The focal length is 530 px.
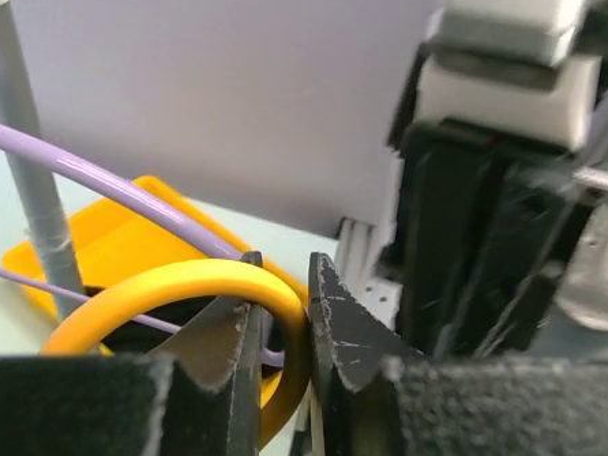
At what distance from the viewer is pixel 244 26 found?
0.700m

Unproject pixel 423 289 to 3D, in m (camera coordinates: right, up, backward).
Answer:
(0.047, -0.024, -0.214)

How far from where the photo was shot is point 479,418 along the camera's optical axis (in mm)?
33

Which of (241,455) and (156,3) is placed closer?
(241,455)

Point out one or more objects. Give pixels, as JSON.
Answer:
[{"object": "hanger", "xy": [62, 162]}]

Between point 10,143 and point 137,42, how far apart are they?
61.2 centimetres

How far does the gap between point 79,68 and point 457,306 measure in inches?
30.18

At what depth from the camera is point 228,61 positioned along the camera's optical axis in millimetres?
742

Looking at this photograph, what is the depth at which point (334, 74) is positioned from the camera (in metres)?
0.721

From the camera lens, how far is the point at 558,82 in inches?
7.03

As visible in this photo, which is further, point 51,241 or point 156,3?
point 156,3

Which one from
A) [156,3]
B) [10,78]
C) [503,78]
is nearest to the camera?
[503,78]

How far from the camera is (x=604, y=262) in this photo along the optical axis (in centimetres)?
76.9

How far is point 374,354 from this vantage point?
0.266 feet

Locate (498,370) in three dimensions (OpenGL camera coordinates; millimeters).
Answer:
(13, -9, -35)

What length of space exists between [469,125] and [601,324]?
2.487 feet

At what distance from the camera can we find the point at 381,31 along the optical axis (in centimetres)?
66.6

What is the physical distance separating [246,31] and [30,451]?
28.82 inches
